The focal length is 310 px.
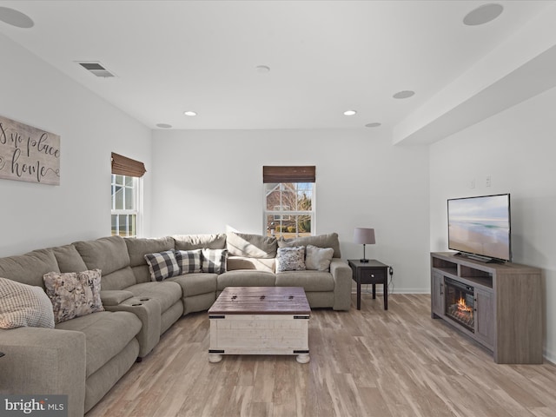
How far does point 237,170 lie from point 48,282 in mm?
3179

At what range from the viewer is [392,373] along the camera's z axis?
2.54 meters

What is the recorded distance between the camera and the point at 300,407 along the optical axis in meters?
2.09

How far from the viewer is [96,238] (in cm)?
369

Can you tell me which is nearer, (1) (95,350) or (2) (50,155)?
(1) (95,350)

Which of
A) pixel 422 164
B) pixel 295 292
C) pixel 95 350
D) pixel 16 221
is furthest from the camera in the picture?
pixel 422 164

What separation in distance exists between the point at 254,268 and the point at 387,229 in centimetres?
223

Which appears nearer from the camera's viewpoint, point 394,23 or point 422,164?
point 394,23

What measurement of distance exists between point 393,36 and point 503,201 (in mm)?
1835

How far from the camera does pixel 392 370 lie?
2588 mm

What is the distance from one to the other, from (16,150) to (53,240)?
2.94 ft

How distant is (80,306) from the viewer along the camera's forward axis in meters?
2.48

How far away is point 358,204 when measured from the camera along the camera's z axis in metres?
5.10

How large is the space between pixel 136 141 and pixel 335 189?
3135 mm

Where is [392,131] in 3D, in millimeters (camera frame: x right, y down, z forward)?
(1836, -1236, 5055)

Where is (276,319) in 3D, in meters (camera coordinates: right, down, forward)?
(-0.01, 0.98, 2.77)

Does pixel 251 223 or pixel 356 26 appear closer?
pixel 356 26

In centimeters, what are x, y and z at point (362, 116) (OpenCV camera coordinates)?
(119, -128, 440)

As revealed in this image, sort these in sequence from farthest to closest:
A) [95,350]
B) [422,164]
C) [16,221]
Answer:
[422,164] → [16,221] → [95,350]

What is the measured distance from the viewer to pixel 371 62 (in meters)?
2.78

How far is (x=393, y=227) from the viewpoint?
506 cm

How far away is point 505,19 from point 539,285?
84.0 inches

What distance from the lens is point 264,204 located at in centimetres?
519
